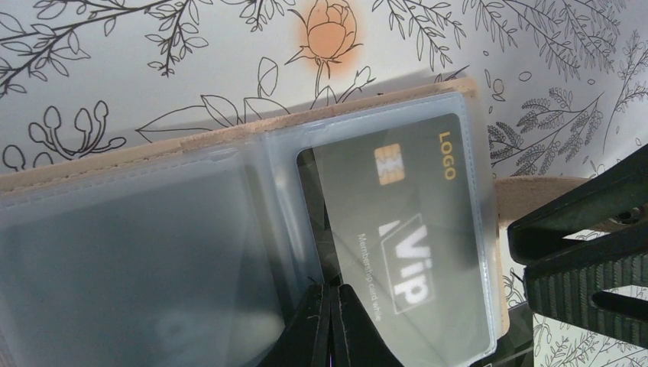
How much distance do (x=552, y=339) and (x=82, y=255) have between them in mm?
194

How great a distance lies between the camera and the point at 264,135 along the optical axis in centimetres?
8.5

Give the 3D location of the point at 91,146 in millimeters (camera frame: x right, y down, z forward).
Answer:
(-54, -8, 76)

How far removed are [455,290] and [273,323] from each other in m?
0.062

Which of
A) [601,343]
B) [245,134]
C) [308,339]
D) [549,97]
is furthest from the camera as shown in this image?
[601,343]

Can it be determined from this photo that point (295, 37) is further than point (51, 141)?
Yes

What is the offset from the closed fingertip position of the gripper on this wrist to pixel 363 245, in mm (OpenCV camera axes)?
(9, -16, 1)

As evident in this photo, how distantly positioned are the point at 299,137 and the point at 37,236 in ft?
0.196

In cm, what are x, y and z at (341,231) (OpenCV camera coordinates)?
(0.4, 1.4, 9.3)

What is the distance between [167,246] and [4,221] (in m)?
0.030

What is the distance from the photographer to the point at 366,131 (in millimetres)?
93

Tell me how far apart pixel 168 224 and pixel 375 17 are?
85 millimetres

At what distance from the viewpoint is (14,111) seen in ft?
0.228

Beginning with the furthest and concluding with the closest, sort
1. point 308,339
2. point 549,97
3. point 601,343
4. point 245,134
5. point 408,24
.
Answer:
point 601,343, point 549,97, point 408,24, point 245,134, point 308,339

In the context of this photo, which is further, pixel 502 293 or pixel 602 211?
pixel 502 293

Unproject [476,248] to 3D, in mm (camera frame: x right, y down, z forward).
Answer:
(51, 22, 111)

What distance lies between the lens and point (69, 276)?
0.223ft

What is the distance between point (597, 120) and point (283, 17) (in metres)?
0.159

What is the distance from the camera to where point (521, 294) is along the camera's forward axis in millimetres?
145

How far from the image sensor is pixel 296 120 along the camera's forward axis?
0.306 ft

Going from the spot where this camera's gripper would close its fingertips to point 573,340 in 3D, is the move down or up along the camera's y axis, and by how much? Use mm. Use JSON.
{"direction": "down", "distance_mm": 46}

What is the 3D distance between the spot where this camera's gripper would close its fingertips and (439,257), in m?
0.038

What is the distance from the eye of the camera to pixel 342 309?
0.245 ft

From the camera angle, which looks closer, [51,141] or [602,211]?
[51,141]

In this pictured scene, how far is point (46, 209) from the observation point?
0.067m

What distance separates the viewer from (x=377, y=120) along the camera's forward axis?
0.094 meters

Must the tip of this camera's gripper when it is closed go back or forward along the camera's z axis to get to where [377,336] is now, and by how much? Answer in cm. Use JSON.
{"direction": "back", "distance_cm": 3.2}
